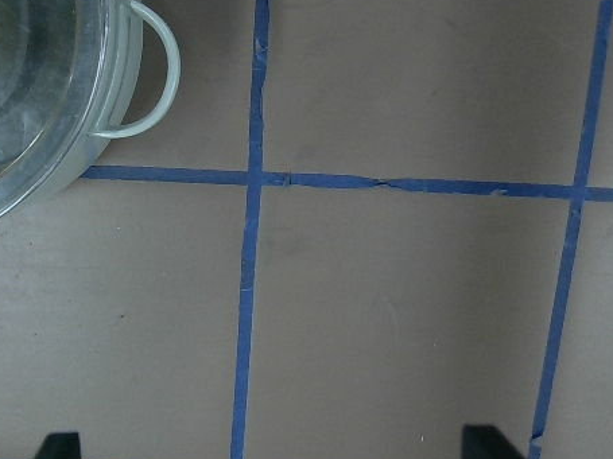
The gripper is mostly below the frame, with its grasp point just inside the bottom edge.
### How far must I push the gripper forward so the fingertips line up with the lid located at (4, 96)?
0.252 m.

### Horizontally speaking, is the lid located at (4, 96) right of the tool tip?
No.

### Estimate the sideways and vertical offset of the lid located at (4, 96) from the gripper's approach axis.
Left by 0.152 m, up by 0.113 m.

